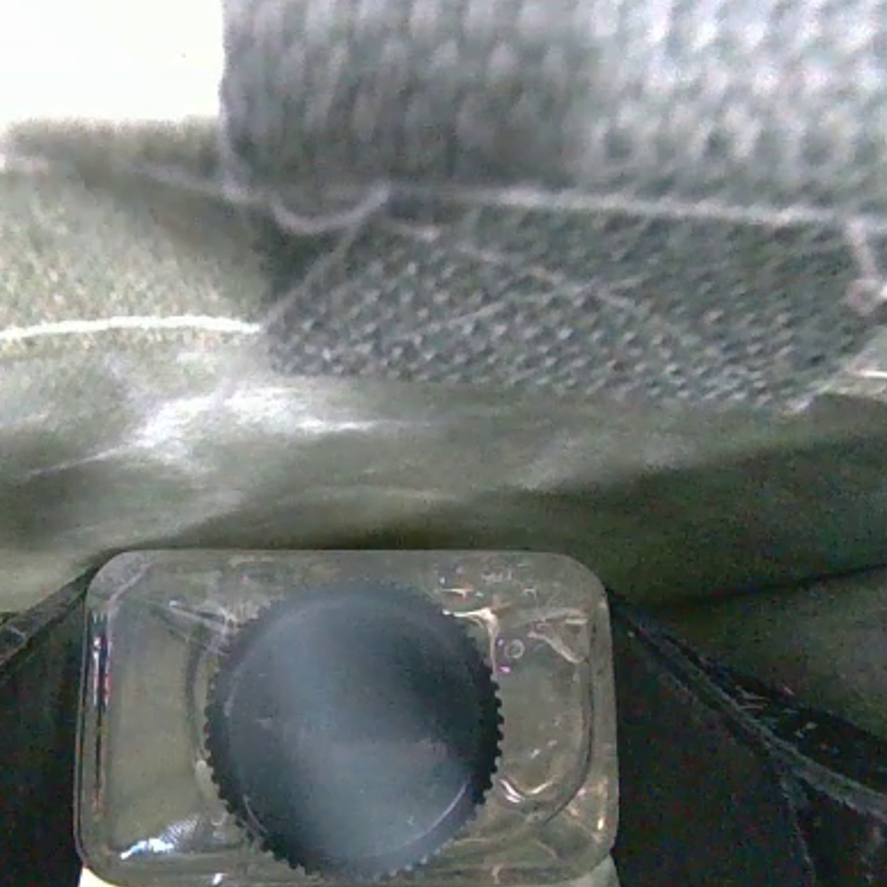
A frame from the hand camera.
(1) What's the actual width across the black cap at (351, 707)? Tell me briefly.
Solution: Just about 3.3 cm.
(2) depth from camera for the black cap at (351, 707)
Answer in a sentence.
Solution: It's roughly 10.2 cm from the lens.
